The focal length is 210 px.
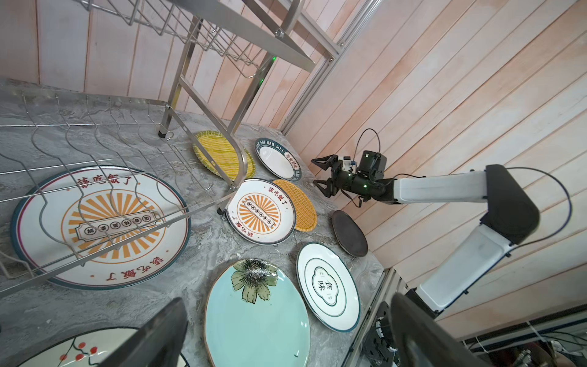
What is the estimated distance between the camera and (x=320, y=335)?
1.350ft

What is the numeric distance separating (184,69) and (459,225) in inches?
34.41

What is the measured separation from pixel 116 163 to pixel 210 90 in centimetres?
35.9

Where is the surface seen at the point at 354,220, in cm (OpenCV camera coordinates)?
(27.5, 12.8, 86.0)

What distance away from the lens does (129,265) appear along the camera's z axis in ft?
0.964

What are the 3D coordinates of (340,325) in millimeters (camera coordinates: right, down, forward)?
(114, 282, 448)

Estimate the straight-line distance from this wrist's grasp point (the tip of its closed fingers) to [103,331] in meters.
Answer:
0.276

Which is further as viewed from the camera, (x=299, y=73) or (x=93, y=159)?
(x=299, y=73)

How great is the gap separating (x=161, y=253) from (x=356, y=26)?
90.8cm

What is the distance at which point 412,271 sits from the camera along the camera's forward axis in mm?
767

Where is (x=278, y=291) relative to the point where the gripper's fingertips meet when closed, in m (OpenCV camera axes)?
(-0.019, 0.140, 0.307)

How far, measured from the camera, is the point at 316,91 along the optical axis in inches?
35.16

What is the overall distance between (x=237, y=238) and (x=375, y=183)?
399mm

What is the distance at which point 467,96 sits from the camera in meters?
0.633

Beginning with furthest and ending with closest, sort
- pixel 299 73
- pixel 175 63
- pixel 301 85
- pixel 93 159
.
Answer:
pixel 301 85 > pixel 299 73 > pixel 175 63 > pixel 93 159

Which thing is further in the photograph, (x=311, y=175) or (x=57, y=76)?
(x=311, y=175)

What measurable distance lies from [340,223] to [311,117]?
0.467 meters

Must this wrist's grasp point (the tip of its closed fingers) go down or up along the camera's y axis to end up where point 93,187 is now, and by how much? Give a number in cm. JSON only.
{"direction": "up", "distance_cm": 5.2}

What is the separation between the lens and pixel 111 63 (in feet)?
1.456

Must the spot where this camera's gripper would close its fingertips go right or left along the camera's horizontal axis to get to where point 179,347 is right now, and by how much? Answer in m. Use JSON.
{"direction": "left", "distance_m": 0.047}

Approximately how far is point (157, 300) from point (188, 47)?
0.398 m

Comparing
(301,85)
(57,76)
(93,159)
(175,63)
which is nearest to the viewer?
(93,159)

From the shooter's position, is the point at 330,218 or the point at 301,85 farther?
the point at 301,85

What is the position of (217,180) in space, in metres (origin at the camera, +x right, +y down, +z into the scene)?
(-0.176, -0.015, 0.509)

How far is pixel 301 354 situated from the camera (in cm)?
35.9

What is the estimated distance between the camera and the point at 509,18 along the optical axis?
0.569 meters

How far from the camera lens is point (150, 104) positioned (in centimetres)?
53.2
